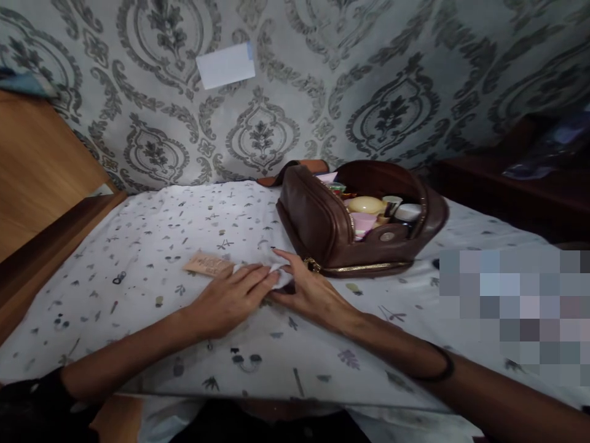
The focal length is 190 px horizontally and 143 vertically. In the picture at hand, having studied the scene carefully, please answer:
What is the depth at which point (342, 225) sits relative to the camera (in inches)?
11.64

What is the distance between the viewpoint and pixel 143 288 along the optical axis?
301 millimetres

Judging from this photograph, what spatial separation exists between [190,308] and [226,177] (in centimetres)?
56.8

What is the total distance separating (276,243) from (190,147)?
475mm

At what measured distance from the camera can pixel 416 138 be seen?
30.12 inches

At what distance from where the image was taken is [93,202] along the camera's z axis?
1.591 ft

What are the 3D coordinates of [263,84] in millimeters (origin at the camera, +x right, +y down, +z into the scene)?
(-77, -450, 486)

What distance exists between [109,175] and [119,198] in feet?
0.38

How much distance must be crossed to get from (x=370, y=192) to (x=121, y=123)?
68.9 centimetres

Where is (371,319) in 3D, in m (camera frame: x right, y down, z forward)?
(0.084, 0.155, 0.284)

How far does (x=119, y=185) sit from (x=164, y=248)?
1.561 ft

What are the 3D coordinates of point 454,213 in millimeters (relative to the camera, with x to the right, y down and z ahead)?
(314, -22, 568)

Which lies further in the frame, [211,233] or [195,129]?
[195,129]

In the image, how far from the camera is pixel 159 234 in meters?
0.43

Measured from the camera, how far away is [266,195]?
0.59 metres

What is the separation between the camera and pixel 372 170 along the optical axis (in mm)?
446

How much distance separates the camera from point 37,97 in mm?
286

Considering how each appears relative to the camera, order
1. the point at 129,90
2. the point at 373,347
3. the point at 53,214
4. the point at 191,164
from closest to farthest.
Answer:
the point at 373,347, the point at 53,214, the point at 129,90, the point at 191,164

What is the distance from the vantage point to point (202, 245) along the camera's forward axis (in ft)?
1.33

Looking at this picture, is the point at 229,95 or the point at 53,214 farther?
the point at 229,95

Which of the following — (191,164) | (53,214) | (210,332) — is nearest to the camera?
(210,332)

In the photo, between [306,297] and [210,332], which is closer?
[210,332]

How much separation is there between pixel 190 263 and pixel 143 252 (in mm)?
149
